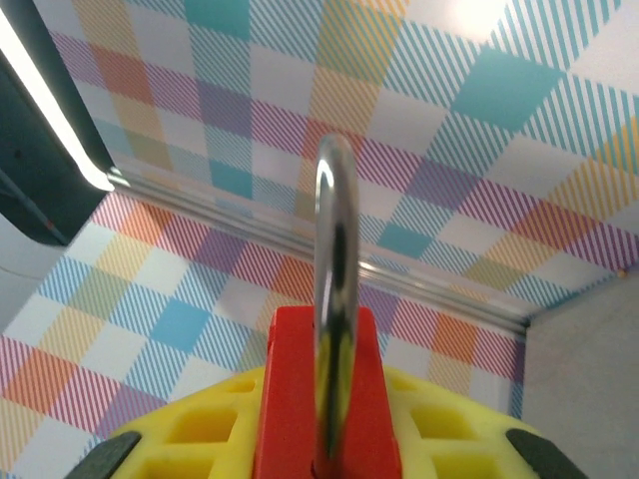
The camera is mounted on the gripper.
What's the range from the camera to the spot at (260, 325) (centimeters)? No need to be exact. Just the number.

74

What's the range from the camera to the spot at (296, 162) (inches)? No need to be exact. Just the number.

24

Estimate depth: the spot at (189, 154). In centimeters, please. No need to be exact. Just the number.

68

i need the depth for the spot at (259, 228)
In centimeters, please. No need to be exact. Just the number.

80

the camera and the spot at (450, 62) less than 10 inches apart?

no

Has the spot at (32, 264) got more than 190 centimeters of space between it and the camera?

no

